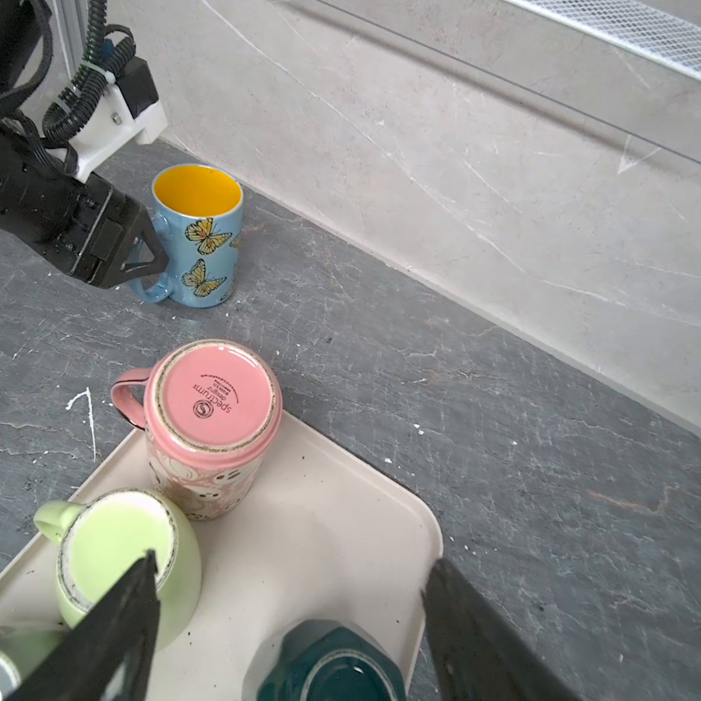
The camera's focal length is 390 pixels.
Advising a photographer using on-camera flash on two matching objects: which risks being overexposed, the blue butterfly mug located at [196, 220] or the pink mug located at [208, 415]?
the pink mug
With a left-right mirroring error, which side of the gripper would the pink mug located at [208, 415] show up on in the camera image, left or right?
right
